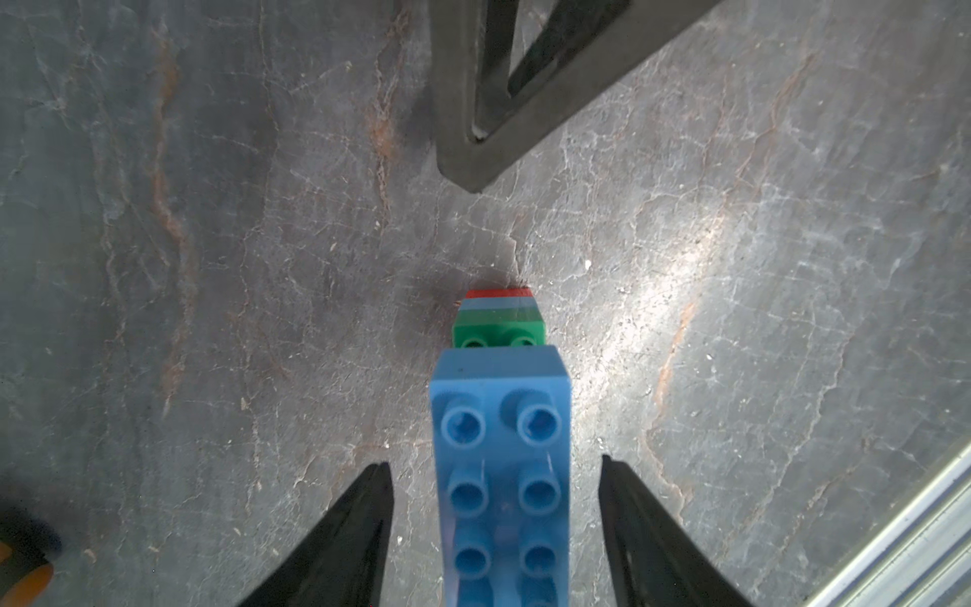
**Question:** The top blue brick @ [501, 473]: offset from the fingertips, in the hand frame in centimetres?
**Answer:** 0.3cm to the right, 2.1cm up, 1.1cm back

